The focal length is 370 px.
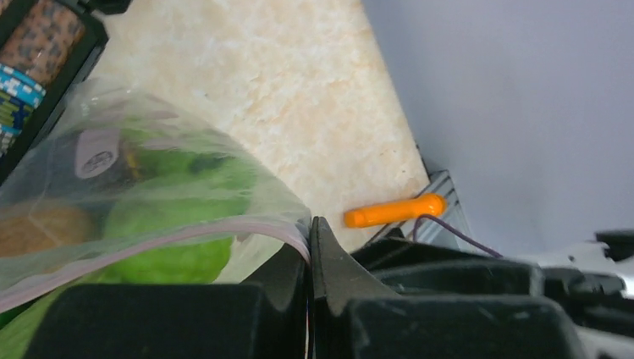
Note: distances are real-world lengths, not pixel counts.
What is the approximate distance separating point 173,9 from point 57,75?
0.180m

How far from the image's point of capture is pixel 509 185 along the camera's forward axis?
0.705 meters

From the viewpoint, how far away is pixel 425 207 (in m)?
0.656

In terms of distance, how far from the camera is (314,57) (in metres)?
0.578

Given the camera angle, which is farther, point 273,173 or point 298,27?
point 298,27

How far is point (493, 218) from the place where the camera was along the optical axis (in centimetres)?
75.8

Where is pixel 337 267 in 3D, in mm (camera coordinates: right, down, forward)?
(5, 22, 93)

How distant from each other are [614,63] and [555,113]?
0.102 m

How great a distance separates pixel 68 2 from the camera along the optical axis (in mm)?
316

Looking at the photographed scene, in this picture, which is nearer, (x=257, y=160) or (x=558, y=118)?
(x=257, y=160)

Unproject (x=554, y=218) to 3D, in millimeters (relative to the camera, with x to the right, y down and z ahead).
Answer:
(437, 72, 674)

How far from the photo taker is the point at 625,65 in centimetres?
51.3

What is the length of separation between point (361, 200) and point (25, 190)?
45.0cm

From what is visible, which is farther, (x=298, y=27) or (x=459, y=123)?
(x=459, y=123)

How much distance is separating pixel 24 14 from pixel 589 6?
0.668m

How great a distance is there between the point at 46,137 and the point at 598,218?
0.787 meters

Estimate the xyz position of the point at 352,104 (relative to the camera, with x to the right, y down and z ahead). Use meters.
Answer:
(0.060, -0.128, 0.624)

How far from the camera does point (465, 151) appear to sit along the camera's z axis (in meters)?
0.732

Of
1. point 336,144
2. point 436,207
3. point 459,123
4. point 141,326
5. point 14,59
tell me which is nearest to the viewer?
point 141,326

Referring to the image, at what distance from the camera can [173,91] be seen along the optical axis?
42.4 cm

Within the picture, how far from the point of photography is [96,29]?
331 mm

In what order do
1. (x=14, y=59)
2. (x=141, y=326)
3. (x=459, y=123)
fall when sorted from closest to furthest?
(x=141, y=326) → (x=14, y=59) → (x=459, y=123)

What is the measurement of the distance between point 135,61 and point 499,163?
0.634 metres
